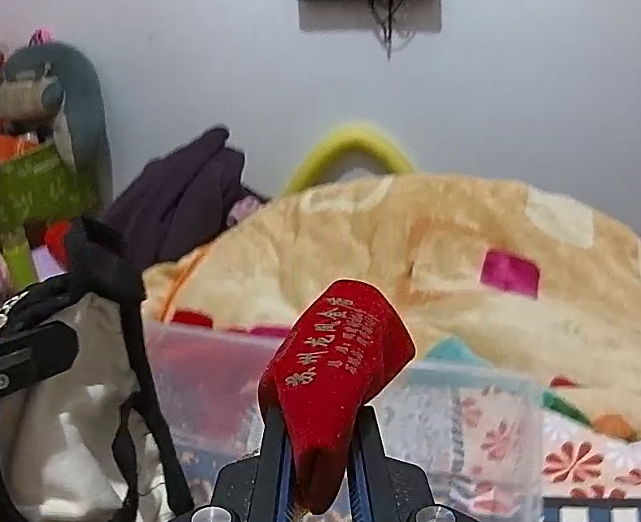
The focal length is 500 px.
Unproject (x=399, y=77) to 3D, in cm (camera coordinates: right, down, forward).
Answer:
(23.1, -54.1, 140.2)

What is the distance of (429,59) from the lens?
1.357 metres

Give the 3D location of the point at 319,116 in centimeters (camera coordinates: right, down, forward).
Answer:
(-0.2, -44.6, 151.4)

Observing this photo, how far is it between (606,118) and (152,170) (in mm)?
1246

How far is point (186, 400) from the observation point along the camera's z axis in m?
0.275

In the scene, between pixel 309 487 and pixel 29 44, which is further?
pixel 29 44

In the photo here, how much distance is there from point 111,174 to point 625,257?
1.703m

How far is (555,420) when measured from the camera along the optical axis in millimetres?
321

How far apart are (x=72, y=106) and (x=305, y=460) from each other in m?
1.762

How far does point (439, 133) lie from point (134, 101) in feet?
3.390

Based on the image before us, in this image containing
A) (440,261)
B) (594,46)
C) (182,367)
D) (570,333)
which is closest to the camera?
(182,367)

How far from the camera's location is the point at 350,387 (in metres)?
0.105

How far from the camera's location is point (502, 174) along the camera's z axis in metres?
1.451

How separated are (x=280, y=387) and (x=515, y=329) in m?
0.494

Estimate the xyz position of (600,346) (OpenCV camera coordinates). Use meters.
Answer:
(0.340, 0.097, 0.537)

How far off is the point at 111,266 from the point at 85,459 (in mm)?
78

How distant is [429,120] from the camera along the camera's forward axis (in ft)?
4.721

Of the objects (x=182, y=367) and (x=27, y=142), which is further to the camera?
(x=27, y=142)

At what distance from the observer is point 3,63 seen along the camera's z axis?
158.6 centimetres

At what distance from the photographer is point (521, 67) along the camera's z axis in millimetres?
1292

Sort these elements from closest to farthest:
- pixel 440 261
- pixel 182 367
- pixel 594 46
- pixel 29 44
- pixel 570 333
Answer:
pixel 182 367, pixel 570 333, pixel 440 261, pixel 594 46, pixel 29 44

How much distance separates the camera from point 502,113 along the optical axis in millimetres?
1370

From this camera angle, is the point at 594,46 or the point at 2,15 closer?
the point at 594,46
